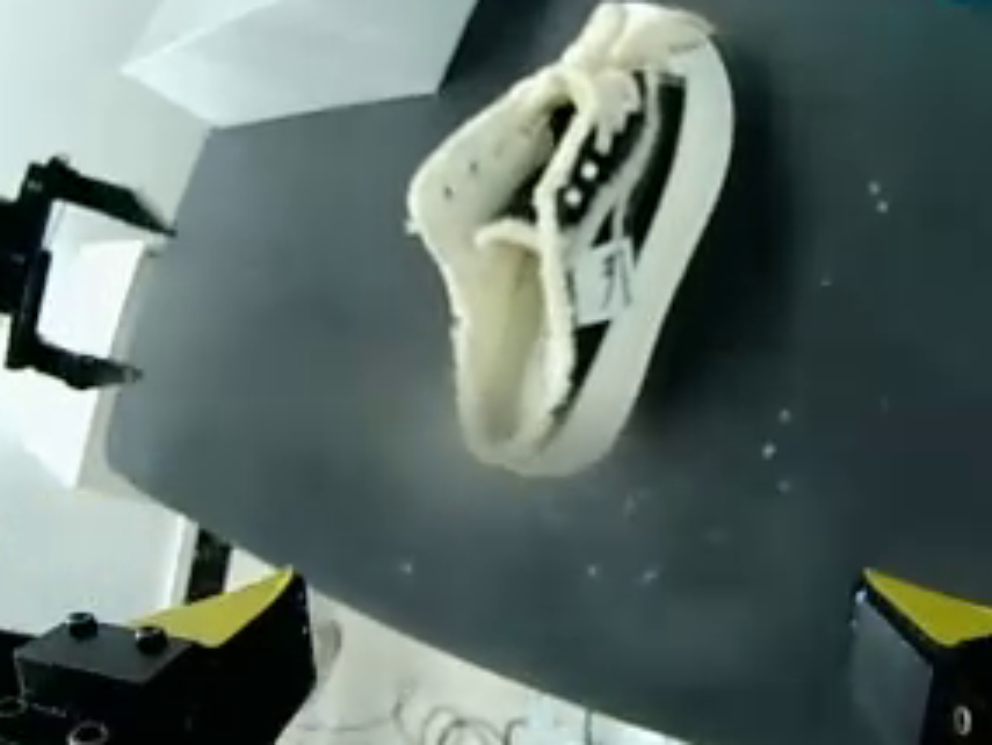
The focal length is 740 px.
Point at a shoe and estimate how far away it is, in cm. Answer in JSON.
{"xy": [572, 224], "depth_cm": 30.9}
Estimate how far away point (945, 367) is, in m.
0.286
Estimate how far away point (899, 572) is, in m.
0.271
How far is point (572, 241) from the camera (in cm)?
31.1
